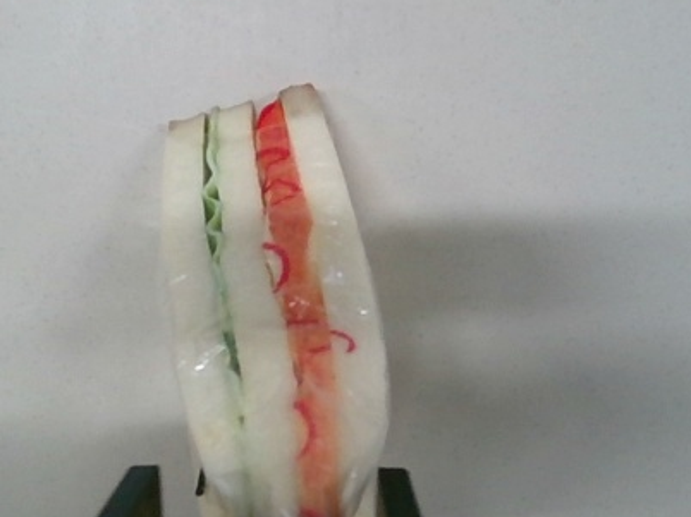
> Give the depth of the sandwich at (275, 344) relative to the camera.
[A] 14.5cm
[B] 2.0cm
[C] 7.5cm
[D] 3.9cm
A
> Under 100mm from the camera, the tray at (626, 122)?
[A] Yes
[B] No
B
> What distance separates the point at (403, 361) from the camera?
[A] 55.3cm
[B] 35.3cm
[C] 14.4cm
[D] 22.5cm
D
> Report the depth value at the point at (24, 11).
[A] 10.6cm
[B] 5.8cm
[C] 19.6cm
C
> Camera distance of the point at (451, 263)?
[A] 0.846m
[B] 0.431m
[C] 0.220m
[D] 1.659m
C
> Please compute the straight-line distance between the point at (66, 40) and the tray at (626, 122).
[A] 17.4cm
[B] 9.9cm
A
